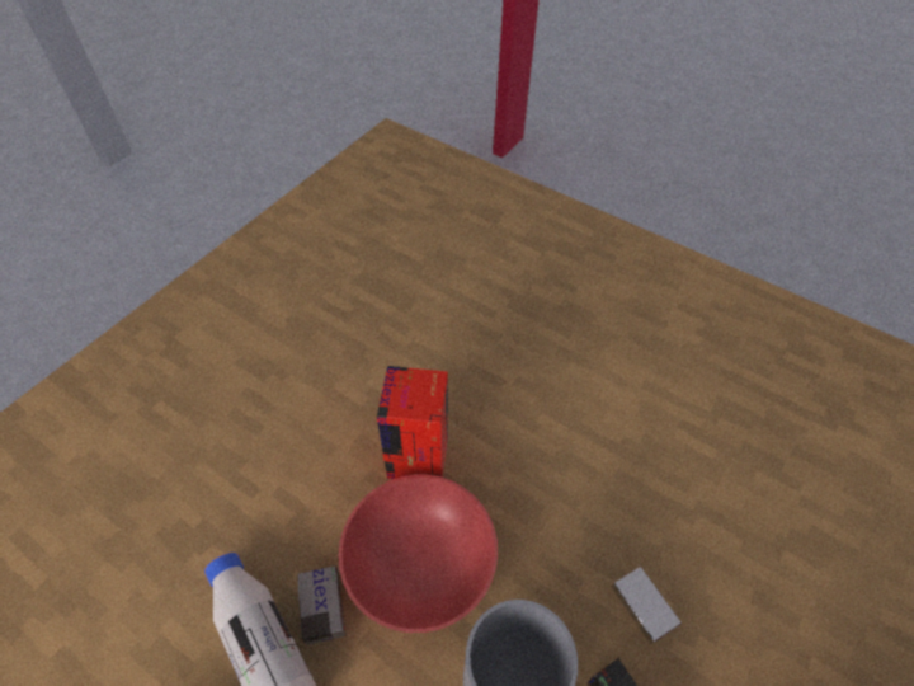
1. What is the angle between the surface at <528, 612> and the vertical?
Approximately 0 deg.
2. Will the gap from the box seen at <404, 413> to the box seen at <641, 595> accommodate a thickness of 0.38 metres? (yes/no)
No.
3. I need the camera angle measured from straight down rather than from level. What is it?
Approximately 37 deg.
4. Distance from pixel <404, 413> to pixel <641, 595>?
Approximately 0.27 metres.
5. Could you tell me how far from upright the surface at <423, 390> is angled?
Approximately 90 deg.
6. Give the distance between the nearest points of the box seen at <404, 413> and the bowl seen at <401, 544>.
Approximately 0.01 metres.
